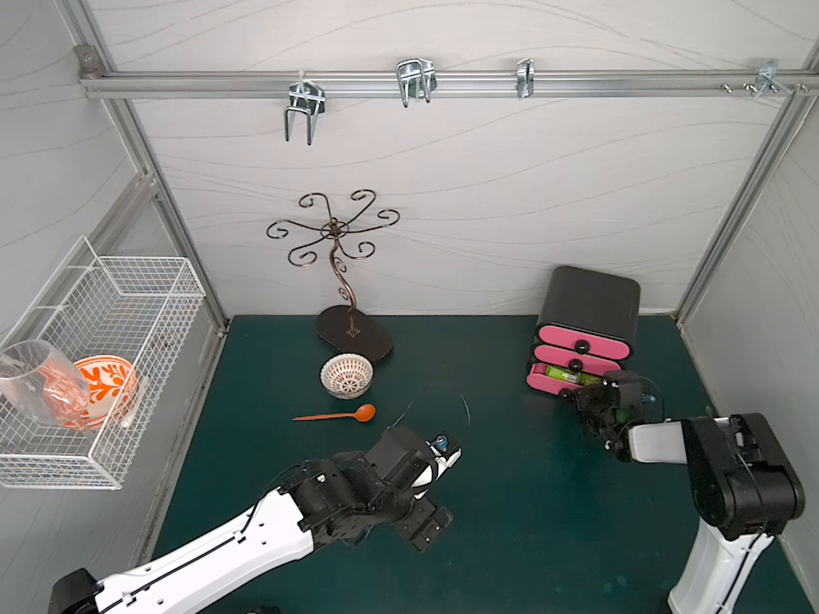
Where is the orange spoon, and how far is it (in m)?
(366, 413), 1.045 m
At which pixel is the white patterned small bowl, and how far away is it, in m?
(346, 377), 1.104 m
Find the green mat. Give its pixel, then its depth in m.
(539, 539), 0.892 m
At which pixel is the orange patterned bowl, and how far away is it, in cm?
(113, 383), 68.6 cm
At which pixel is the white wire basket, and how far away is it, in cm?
(67, 397), 56.1 cm
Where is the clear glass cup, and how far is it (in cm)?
(56, 394), 56.0 cm
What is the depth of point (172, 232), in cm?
104.2
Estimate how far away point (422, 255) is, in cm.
115.4
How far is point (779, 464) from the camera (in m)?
0.544
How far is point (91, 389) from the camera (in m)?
0.674
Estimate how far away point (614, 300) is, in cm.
106.7
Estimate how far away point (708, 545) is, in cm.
58.4
